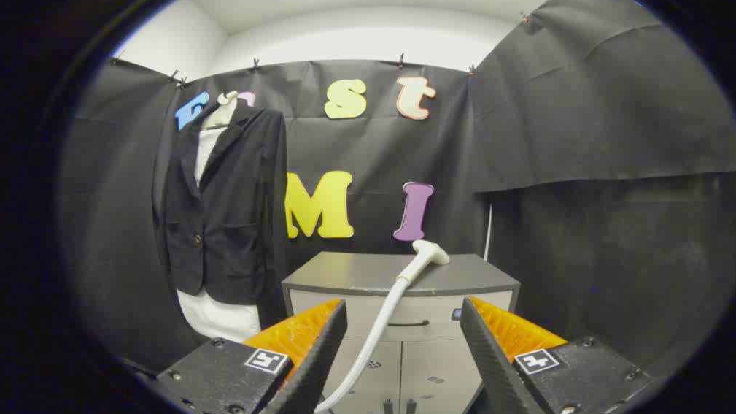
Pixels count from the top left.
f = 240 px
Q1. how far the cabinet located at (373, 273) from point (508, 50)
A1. 39.6 inches

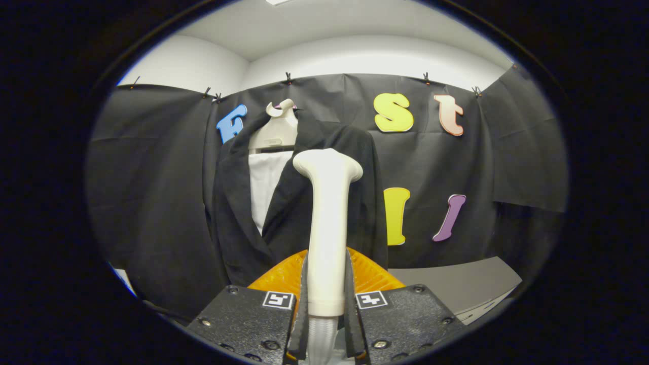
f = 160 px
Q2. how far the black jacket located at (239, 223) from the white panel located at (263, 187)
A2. 4.0 inches

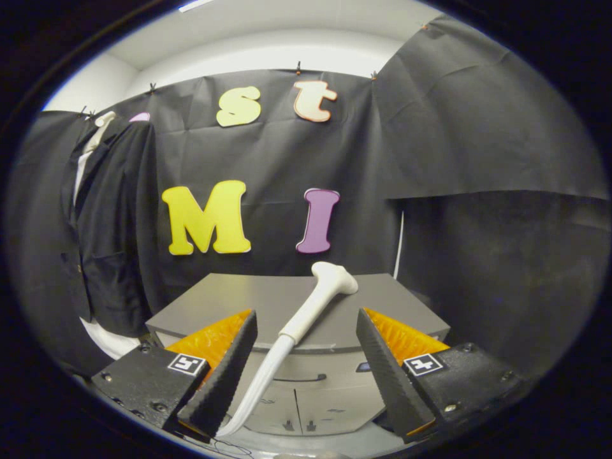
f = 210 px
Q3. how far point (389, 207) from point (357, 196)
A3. 5.3 inches

